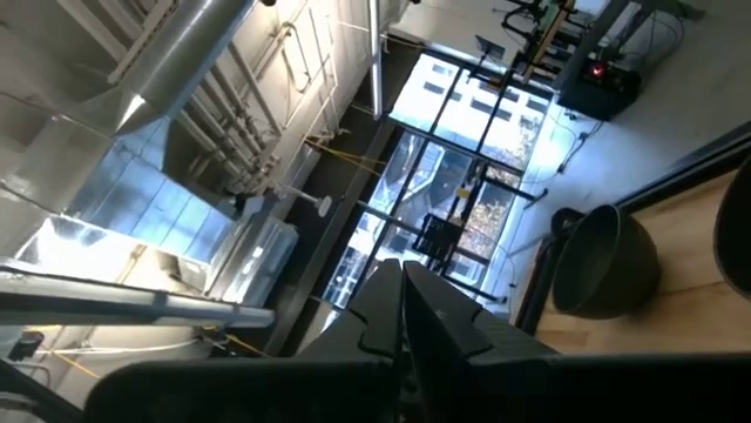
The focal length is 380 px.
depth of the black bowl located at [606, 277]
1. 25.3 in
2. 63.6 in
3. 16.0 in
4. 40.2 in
3
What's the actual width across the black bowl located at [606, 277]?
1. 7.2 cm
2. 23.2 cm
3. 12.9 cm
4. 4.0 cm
3
